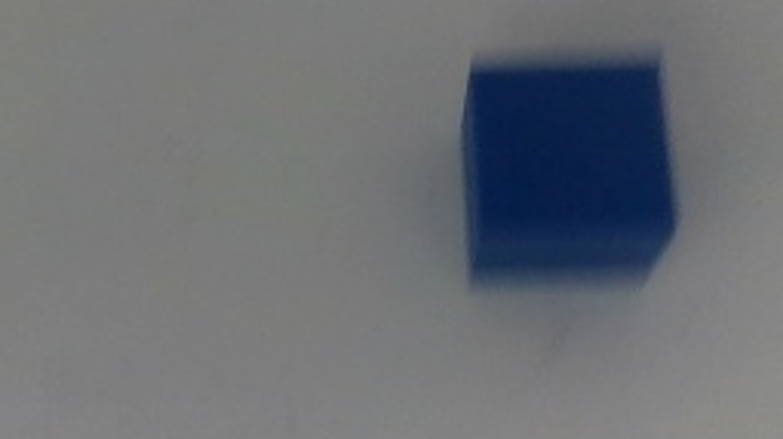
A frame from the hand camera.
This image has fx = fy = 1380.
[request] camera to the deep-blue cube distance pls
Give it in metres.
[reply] 0.363
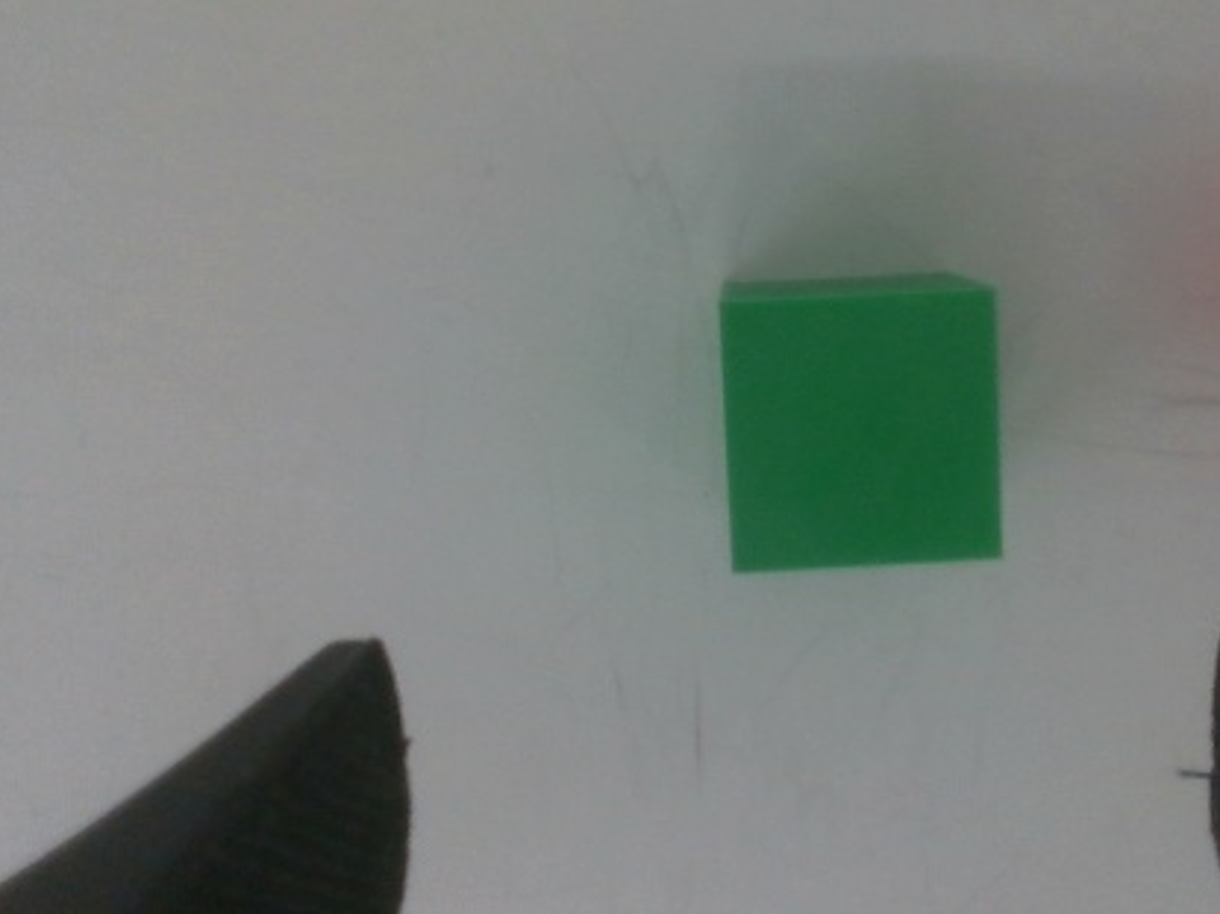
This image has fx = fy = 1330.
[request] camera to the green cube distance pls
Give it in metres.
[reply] 0.230
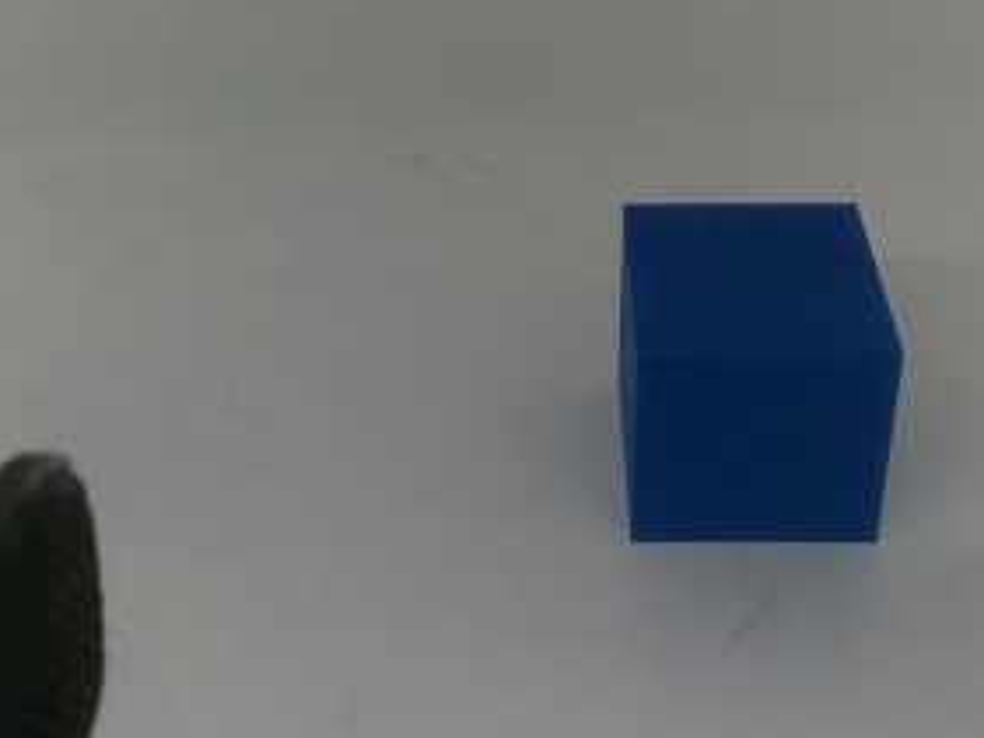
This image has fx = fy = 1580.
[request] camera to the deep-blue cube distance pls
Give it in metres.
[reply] 0.302
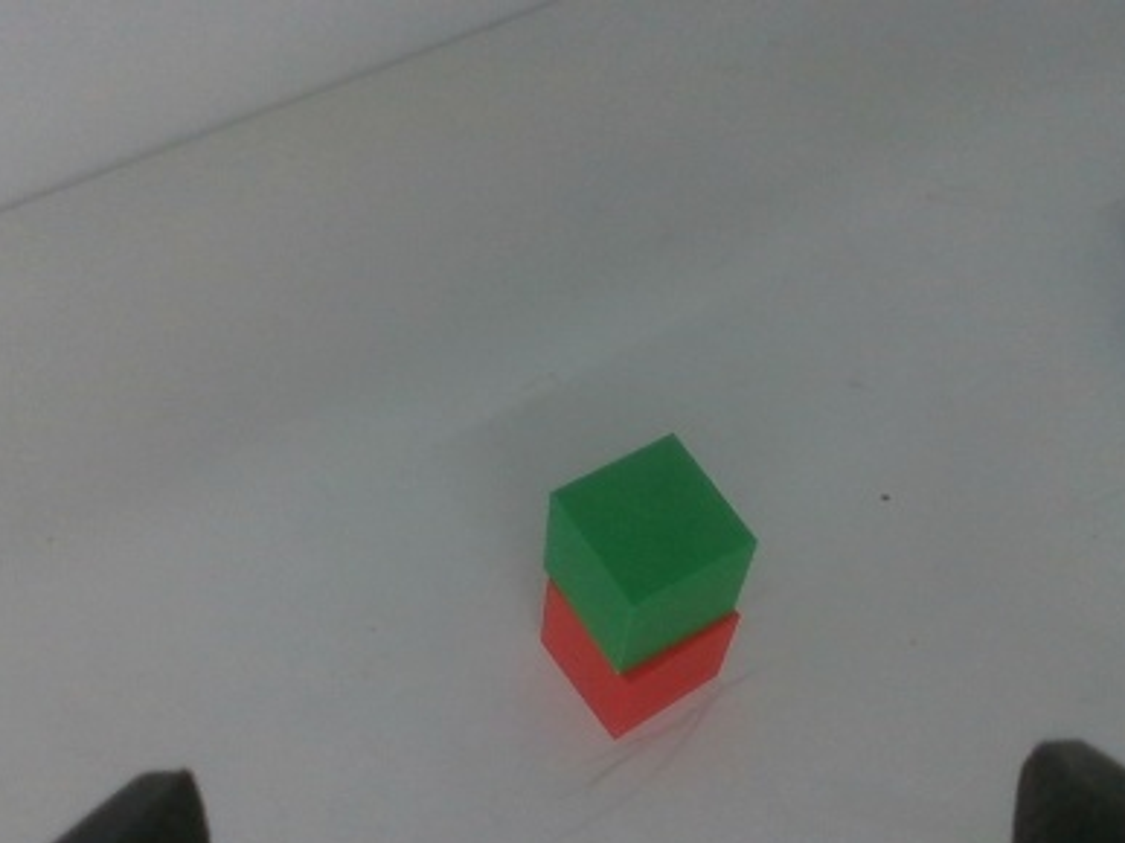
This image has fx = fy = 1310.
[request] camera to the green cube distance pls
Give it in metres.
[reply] 0.417
